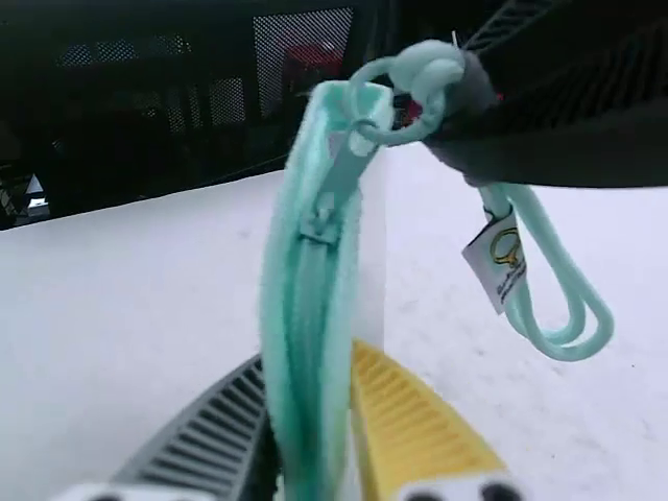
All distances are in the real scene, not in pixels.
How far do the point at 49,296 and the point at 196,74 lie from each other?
0.308 meters

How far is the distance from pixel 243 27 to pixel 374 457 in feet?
1.789

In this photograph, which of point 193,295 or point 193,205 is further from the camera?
point 193,205

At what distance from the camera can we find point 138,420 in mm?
308

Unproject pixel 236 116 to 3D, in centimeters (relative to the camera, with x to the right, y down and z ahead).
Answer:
(-13.2, -18.3, 63.6)

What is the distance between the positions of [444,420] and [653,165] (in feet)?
0.200

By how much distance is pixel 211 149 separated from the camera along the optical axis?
0.654 meters

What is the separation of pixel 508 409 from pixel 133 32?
1.597 feet

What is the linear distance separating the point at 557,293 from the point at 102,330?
0.369 meters

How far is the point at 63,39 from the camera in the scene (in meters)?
0.460

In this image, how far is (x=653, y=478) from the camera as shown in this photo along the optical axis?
0.885 ft

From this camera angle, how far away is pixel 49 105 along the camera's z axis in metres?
0.533

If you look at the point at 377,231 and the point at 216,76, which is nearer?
the point at 377,231

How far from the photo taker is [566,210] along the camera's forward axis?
493 mm

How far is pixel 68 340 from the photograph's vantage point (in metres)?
0.363

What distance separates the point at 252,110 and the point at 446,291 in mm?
391

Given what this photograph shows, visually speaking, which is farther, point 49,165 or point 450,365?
point 49,165

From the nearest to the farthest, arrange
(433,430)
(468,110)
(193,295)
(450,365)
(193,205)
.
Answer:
(433,430), (468,110), (450,365), (193,295), (193,205)

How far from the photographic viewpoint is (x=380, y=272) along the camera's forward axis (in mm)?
417

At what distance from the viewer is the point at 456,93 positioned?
11.9 centimetres

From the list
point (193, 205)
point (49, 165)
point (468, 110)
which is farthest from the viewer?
point (49, 165)

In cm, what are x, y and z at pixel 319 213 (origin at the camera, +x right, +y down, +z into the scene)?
(-0.4, -1.0, 11.6)

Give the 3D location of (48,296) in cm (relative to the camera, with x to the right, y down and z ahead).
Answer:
(-24.3, 3.8, 40.2)
